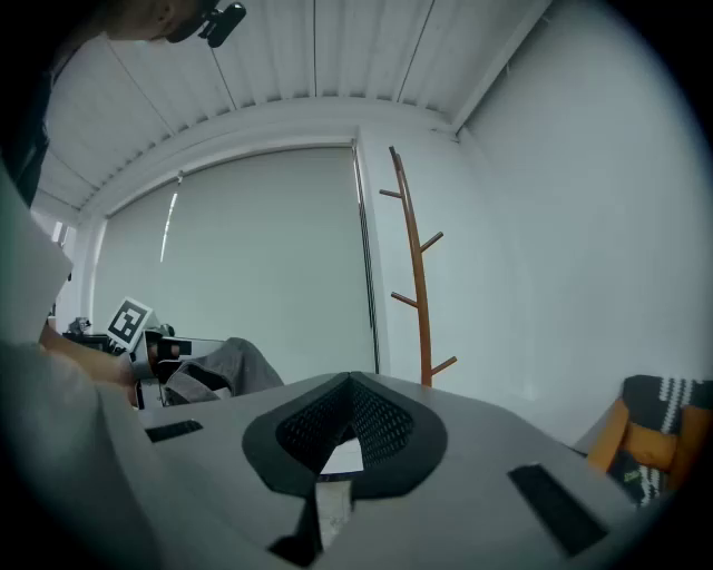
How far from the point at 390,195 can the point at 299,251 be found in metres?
0.708

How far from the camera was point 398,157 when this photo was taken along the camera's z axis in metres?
0.490

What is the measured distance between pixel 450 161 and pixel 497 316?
3.875ft

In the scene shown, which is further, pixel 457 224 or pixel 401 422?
pixel 457 224

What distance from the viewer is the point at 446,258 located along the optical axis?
0.921 m

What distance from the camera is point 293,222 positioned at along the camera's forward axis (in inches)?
41.36

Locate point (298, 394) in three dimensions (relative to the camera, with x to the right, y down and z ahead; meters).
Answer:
(-0.030, 0.055, 0.073)

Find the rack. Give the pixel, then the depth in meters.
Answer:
(418, 267), 0.483 meters

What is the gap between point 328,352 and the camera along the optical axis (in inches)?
40.03

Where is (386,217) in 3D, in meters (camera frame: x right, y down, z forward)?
(0.161, -0.379, 0.905)

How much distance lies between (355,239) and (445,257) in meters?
0.567

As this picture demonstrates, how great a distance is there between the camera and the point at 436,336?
869 millimetres

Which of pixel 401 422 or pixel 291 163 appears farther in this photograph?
pixel 291 163

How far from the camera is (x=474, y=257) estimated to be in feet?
3.101

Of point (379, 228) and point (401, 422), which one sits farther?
point (379, 228)

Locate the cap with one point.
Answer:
(217,373)

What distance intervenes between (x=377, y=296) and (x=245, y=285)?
33.66 inches

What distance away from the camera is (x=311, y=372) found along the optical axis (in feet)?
3.261

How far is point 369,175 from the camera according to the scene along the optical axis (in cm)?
92.9
